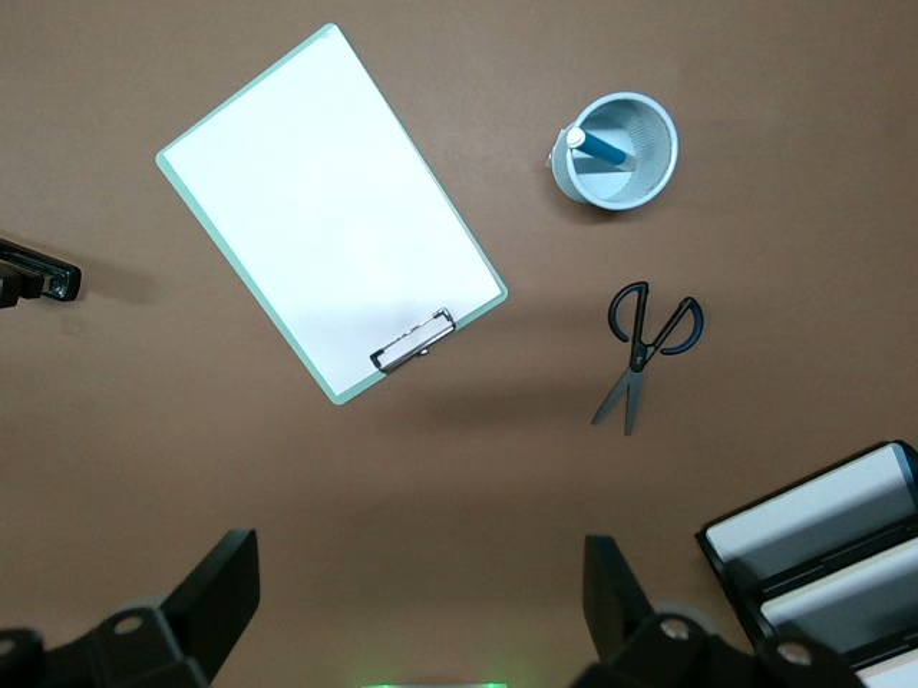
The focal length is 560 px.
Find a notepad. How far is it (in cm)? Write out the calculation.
Location: (301, 175)
Edges: (244, 89), (419, 351)
Size in the image = √((419 − 244)² + (351 − 89)²) = 315 px
Actual size ≈ 30.5 cm
Distance = focal length × actual size ÷ size in the image = 560 × 30.5 ÷ 315 = 54.2 cm
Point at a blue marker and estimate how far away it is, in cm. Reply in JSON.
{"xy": [584, 142], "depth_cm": 44.7}
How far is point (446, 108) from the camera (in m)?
0.53
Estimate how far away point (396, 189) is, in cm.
54.5
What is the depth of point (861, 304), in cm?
56.1
